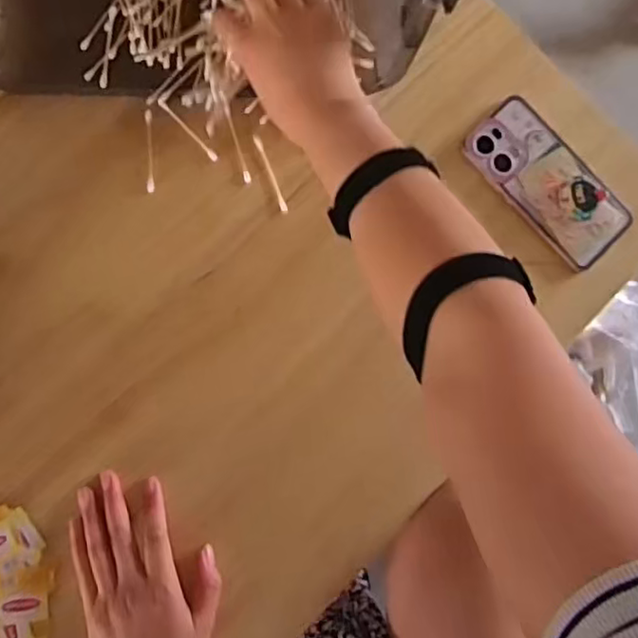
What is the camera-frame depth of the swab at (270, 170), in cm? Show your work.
Edges: (255, 134), (285, 213)
Physical size across the view ~ 7.5 cm
Apparent size = sqrt((285 - 255)**2 + (213 - 134)**2) = 85 px
Focal length ~ 640 px
Depth = focal length * physical size / apparent size = 640 * 7.5 / 85 = 56.5 cm
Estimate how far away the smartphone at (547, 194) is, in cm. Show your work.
Edges: (483, 118), (608, 249)
Physical size across the view ~ 16.4 cm
Apparent size = sqrt((608 - 483)**2 + (249 - 118)**2) = 181 px
Depth = focal length * physical size / apparent size = 640 * 16.4 / 181 = 58.0 cm
